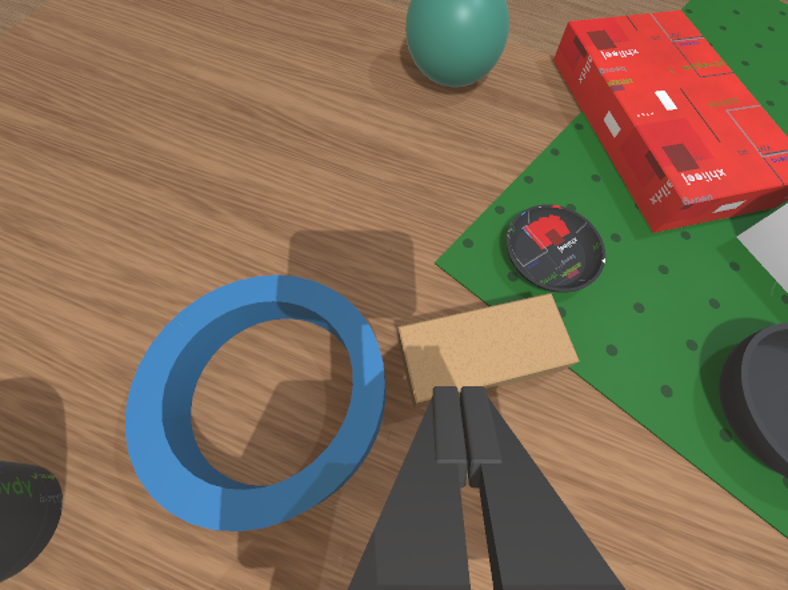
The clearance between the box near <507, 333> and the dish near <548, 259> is 0.008 m.
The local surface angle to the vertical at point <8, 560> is 5 deg.
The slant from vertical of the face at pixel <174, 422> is 0 deg.
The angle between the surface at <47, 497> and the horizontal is 84 deg.
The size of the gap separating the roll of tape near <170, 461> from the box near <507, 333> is 0.010 m.
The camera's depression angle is 67 deg.
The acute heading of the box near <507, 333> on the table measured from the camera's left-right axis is 12 deg.
